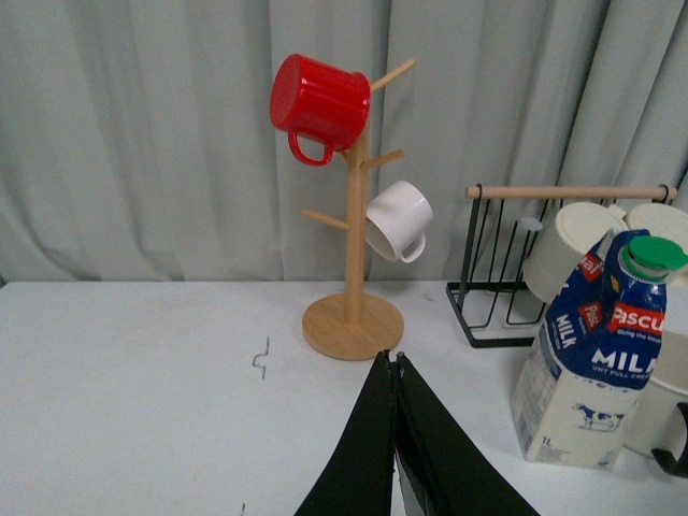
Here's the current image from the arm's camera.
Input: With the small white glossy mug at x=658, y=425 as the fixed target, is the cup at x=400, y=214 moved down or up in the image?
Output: down
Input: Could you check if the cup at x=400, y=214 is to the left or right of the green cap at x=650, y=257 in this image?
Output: left
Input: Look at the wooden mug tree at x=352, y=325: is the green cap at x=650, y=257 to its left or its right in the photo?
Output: right
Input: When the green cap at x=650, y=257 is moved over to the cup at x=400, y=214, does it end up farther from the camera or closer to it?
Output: farther
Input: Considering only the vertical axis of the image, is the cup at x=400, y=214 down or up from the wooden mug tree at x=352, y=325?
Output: up
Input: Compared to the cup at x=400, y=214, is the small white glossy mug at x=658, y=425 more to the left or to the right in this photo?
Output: right
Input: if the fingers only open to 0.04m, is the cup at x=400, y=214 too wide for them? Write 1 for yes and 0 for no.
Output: 1
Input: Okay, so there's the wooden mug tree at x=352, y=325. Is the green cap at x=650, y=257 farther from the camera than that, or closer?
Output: closer
